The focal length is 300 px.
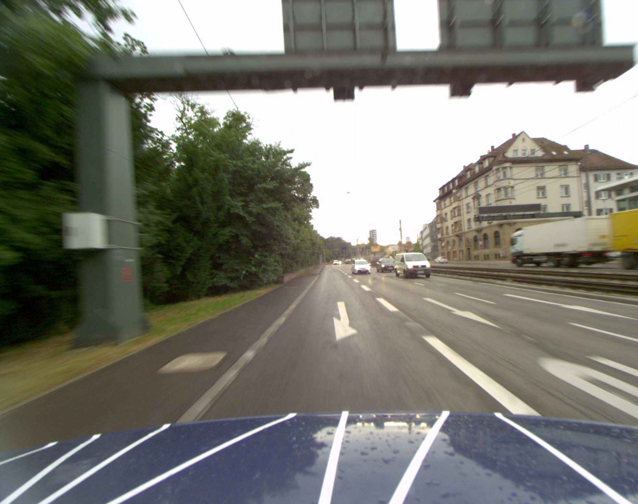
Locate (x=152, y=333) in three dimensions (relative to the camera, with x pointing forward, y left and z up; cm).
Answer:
(742, 392, -194)

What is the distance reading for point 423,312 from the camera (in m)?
8.88

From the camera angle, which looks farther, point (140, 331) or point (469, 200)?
point (469, 200)

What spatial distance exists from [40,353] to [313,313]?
6604 millimetres

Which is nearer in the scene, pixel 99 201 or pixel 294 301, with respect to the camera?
pixel 99 201

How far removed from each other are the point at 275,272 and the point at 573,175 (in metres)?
54.1

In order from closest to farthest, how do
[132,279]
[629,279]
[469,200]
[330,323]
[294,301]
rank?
[132,279] < [330,323] < [294,301] < [629,279] < [469,200]

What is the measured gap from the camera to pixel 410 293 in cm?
1386

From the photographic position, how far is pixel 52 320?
8.35m

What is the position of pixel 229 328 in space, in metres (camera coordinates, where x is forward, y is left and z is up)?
(7.59, 2.20, -1.92)

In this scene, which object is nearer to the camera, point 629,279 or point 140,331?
point 140,331

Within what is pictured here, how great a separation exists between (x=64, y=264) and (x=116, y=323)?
130 inches

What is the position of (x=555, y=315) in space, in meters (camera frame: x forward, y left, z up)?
(7.45, -6.43, -1.72)

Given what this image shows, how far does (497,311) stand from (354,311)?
14.3 feet

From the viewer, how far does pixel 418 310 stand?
9.39m

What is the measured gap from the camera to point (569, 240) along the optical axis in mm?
22645

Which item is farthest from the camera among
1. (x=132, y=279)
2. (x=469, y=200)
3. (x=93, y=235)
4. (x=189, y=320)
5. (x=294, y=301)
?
(x=469, y=200)

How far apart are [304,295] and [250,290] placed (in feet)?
14.6

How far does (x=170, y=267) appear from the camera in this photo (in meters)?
13.0

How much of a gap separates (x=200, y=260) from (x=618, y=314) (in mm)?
14929

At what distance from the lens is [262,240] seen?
62.8 feet

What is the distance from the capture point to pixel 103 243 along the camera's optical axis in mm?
6060

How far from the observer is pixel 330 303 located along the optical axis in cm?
1151
